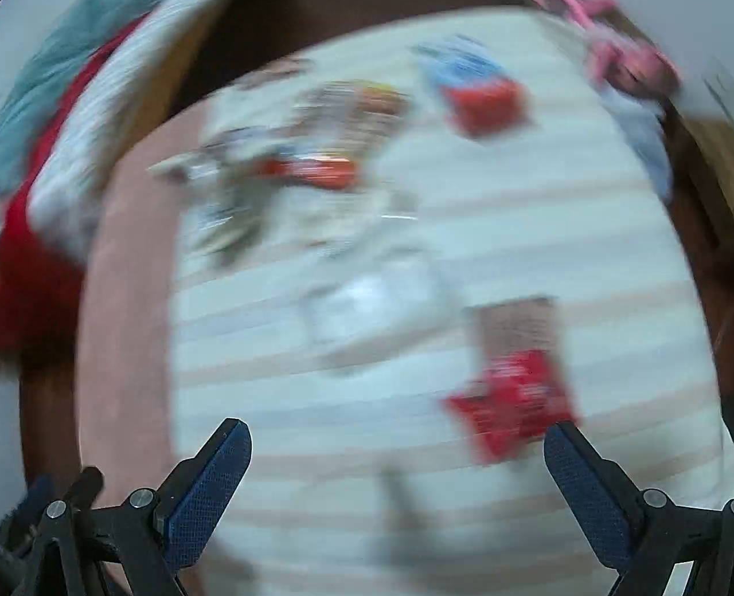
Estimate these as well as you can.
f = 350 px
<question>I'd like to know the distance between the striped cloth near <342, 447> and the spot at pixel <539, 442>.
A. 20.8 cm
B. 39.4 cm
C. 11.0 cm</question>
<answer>C</answer>
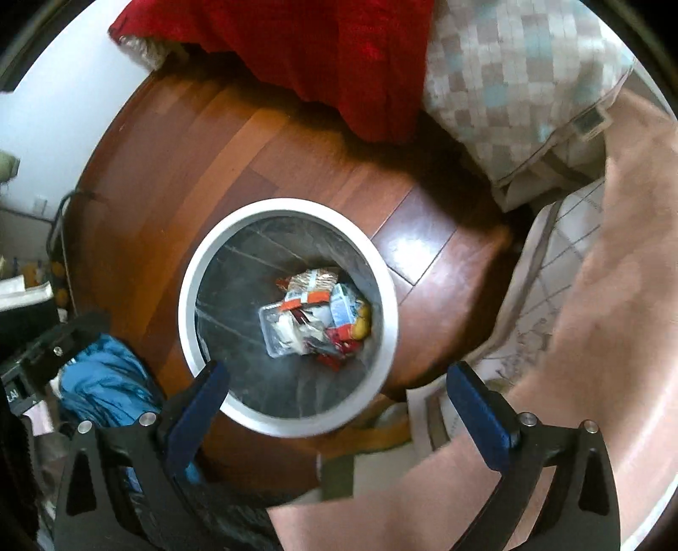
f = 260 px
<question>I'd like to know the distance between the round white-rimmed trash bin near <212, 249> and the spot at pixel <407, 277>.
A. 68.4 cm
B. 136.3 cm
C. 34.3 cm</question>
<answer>C</answer>
